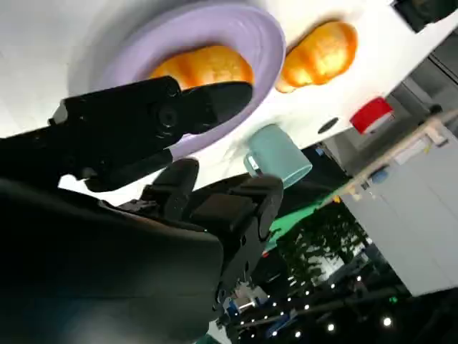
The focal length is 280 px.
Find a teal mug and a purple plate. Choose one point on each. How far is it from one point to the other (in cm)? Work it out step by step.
Teal mug: at (278, 159), depth ≈ 45.2 cm
Purple plate: at (255, 35), depth ≈ 25.5 cm
Gap in the image plane ≈ 11.7 cm
Depth gap = 45.2 − 25.5 = 19.7 cm
Straight-line distance = √(gap in the image plane² + depth gap²) = √(11.7² + 19.7²) = 22.9 cm
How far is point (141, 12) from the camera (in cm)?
18.8
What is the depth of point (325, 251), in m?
4.072
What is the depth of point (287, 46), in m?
0.315
